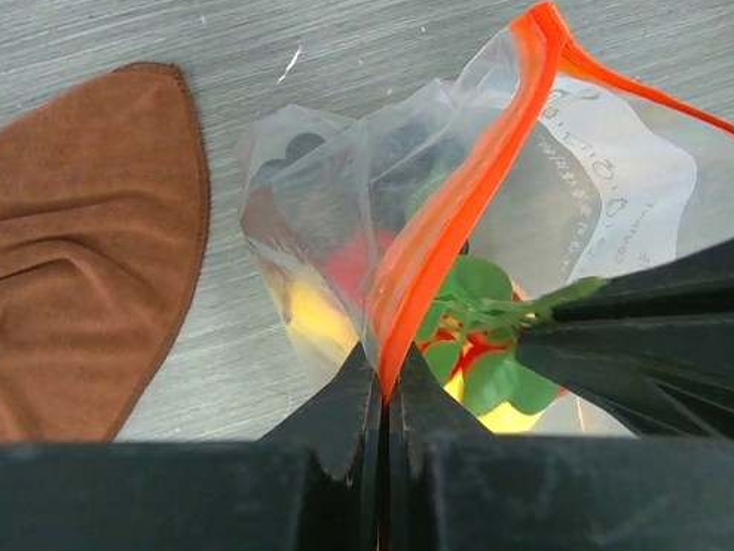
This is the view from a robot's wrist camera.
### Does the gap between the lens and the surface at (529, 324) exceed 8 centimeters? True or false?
True.

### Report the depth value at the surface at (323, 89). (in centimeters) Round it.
~35 centimeters.

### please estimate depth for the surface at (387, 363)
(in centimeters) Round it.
~11 centimeters.

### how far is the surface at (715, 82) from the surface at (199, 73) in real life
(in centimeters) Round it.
~32 centimeters.

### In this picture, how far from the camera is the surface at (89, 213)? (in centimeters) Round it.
~34 centimeters.

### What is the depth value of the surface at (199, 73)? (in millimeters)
~348 millimeters.

